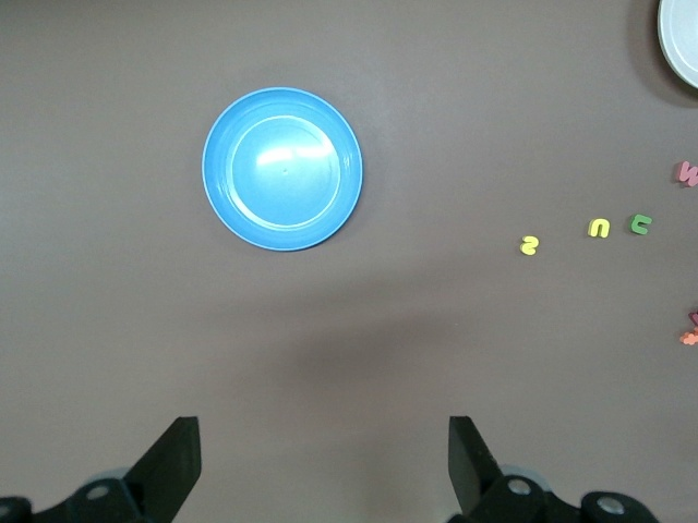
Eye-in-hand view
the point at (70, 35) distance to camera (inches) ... 20.0
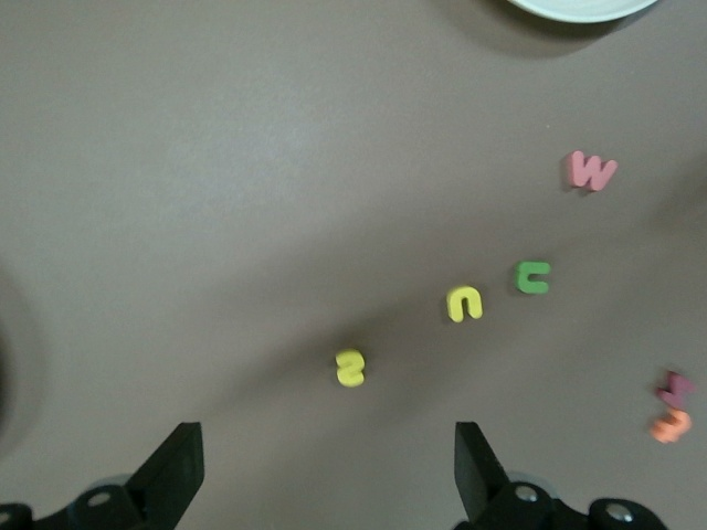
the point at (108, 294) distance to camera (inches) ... 11.3
